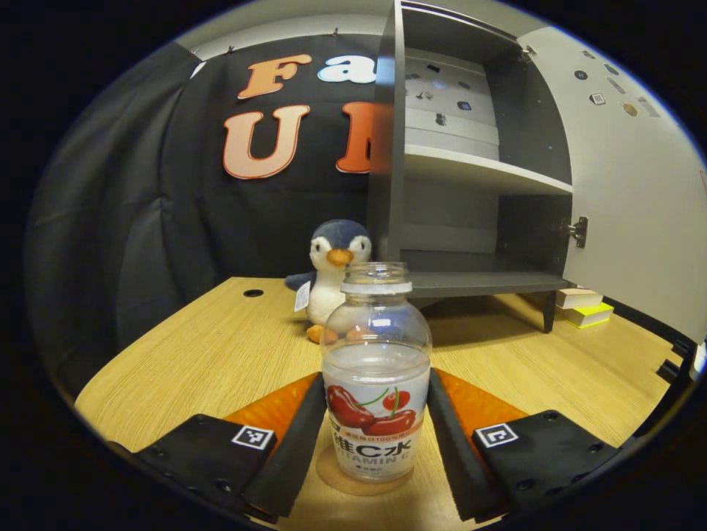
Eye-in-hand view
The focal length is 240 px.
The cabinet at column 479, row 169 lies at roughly 29.2 centimetres from the camera.
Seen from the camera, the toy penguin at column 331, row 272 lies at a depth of 38.0 centimetres.
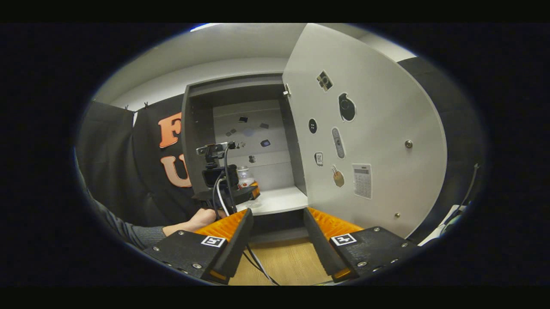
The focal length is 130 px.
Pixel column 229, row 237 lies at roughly 8.2 centimetres from the camera.
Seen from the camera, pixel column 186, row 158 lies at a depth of 33.9 centimetres.
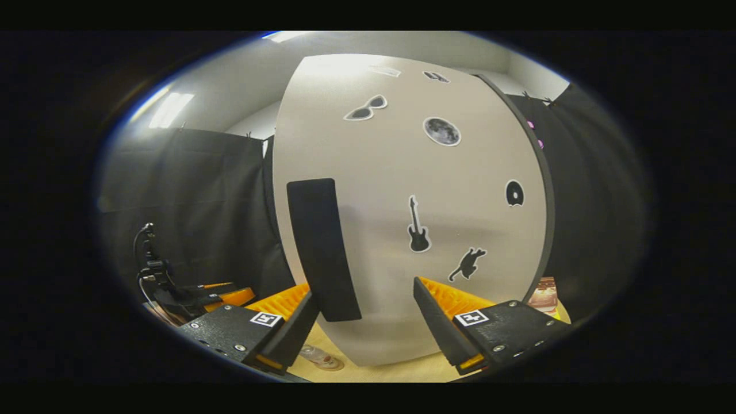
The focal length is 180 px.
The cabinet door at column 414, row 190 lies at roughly 15.2 centimetres from the camera.
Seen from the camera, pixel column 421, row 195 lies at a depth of 15.3 centimetres.
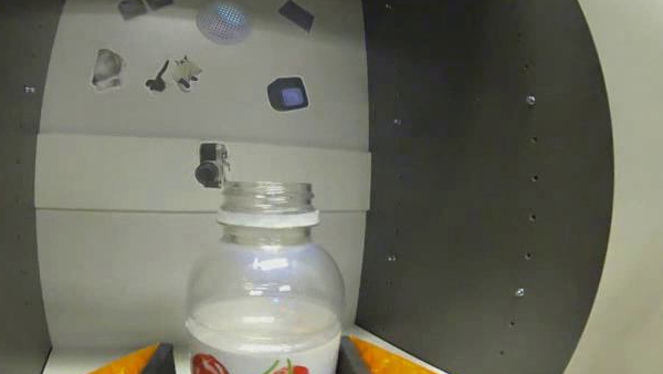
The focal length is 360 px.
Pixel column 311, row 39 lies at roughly 38.7 centimetres from the camera.
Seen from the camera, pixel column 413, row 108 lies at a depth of 35.5 centimetres.
